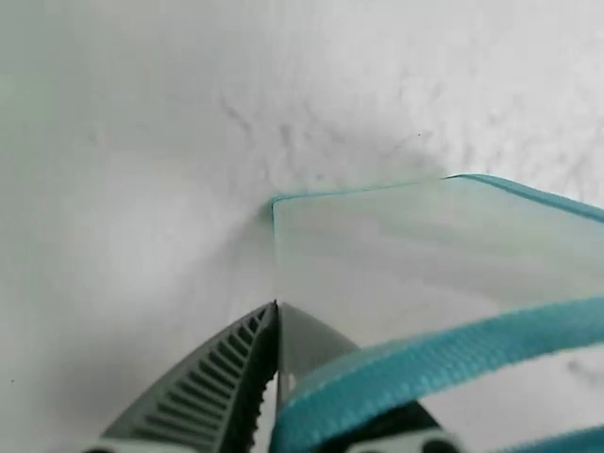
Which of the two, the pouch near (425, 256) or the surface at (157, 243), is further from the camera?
the surface at (157, 243)
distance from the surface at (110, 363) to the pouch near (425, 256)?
8.2 inches
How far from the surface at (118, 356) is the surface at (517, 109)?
11.6 inches
